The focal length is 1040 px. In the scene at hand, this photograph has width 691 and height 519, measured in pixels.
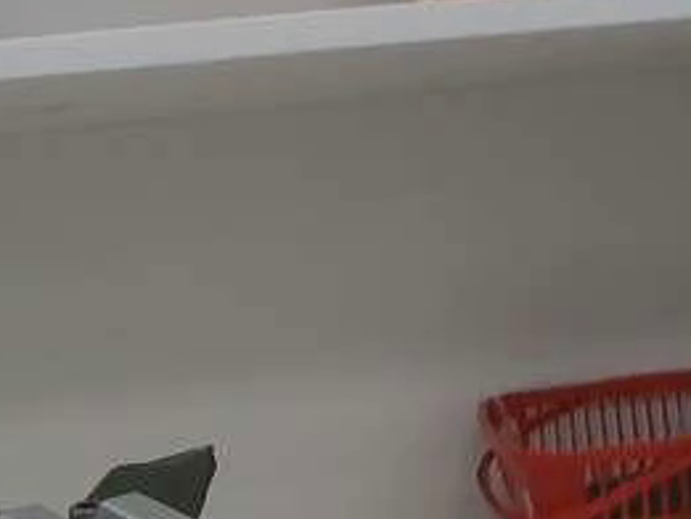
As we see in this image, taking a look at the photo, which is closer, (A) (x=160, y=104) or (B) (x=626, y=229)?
(A) (x=160, y=104)

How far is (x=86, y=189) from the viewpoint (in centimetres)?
71.4

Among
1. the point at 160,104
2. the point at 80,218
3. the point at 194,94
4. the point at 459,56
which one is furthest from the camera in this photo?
the point at 80,218

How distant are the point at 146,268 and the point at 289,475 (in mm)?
173

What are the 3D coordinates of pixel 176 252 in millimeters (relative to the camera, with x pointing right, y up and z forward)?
(-115, 5, 717)

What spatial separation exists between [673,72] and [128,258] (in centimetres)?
40.1

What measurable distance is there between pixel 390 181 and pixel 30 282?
0.25m

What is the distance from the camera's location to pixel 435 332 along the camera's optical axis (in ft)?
2.37

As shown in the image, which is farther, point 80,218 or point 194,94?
point 80,218

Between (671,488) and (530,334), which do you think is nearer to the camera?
(671,488)

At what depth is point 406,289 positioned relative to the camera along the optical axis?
2.365 ft

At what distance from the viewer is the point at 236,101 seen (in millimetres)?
655

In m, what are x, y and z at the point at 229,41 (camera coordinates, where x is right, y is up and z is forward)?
(-0.052, 0.099, 0.472)

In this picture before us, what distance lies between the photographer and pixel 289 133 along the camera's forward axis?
0.71 metres

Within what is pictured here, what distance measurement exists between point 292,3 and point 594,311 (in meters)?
0.30

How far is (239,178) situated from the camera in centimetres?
71.5

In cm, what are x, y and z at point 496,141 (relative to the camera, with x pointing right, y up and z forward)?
(10.6, 8.2, 71.7)

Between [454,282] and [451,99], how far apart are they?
5.00 inches

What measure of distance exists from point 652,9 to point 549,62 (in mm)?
128

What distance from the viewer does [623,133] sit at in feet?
2.35

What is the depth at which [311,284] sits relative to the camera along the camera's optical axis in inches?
28.34

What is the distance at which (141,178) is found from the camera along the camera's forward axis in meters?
0.71

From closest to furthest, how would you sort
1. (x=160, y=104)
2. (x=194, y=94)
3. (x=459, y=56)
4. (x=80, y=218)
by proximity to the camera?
1. (x=459, y=56)
2. (x=194, y=94)
3. (x=160, y=104)
4. (x=80, y=218)
